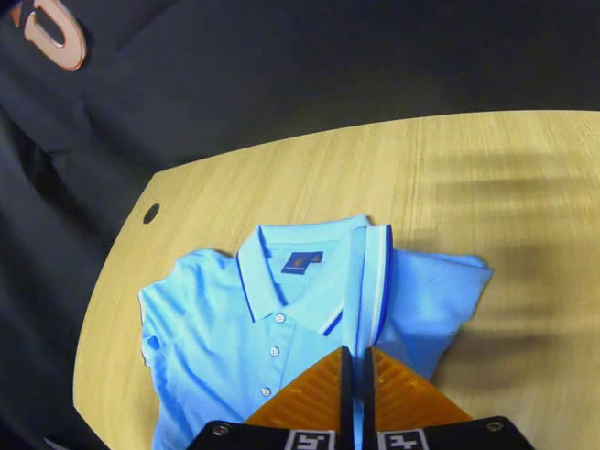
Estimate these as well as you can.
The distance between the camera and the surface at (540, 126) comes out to 23 cm.
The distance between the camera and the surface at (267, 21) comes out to 22 cm.
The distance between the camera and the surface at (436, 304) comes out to 18 cm.
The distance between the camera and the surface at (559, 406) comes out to 10 cm.
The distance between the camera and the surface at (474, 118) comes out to 28 cm.
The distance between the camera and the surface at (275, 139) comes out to 45 cm.
